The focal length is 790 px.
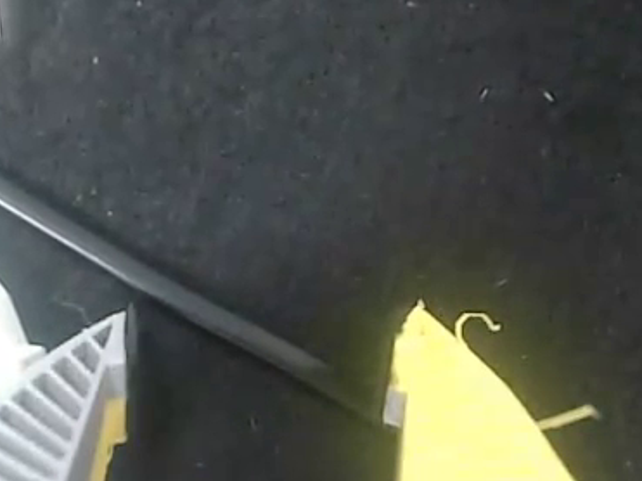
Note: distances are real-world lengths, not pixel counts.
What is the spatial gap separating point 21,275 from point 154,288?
0.82 inches

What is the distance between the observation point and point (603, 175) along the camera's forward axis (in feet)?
0.447

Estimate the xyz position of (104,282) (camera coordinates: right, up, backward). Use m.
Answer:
(-0.034, -0.007, -0.121)

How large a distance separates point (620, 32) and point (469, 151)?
0.103 ft

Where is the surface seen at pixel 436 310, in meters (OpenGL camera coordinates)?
(0.019, -0.011, -0.132)

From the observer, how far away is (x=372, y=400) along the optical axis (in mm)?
130

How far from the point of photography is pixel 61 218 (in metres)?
0.119

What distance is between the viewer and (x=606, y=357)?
0.453ft

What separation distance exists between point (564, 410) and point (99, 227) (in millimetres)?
82

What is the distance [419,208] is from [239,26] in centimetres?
4.1

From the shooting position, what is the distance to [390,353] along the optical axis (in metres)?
0.130

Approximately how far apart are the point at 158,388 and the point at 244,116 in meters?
0.045

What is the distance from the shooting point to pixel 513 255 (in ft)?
0.440

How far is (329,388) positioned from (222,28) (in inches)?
2.36

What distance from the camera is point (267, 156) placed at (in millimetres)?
125

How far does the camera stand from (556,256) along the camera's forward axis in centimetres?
13.6

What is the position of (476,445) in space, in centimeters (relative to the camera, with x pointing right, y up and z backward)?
(1.9, -2.5, -10.2)

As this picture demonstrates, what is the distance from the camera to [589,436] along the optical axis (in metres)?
0.138
